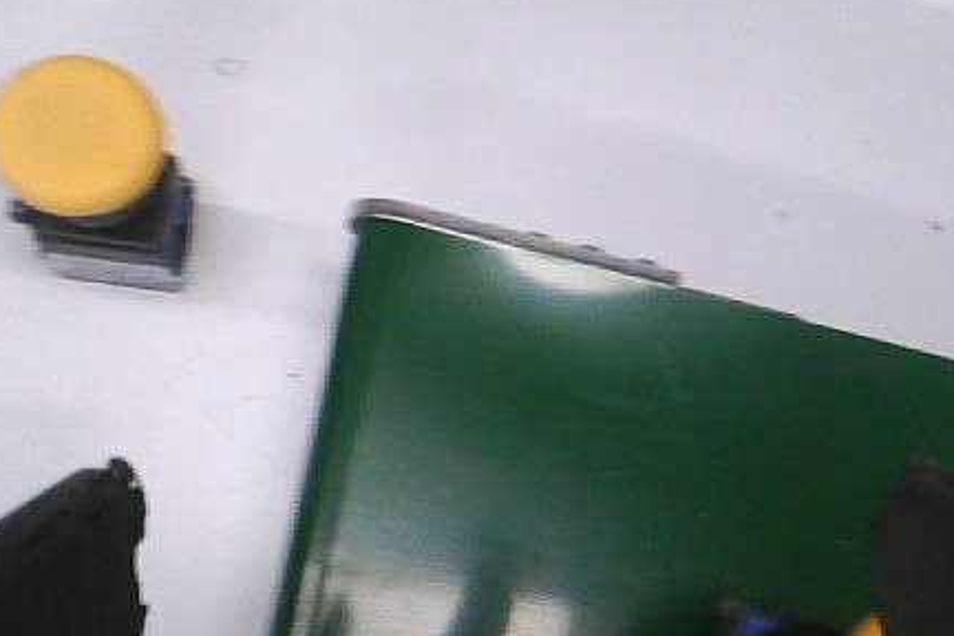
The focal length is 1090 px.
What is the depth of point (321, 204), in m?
0.331
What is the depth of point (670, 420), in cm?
25.9
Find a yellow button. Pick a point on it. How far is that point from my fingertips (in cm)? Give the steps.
Where the fingertips would meet: at (514, 604), depth ≈ 11.6 cm
Yellow button: at (71, 124), depth ≈ 24.6 cm
Forward = object depth − fingertip depth = 24.6 − 11.6 = 13.0 cm
Right of the fingertips ≈ -10.0 cm
Down from the fingertips ≈ -7.1 cm
Straight-line distance = √(forward² + right² + down²) = √(13.0² + (-10.0)² + (-7.1)²) = 17.9 cm
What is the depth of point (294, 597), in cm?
23.4
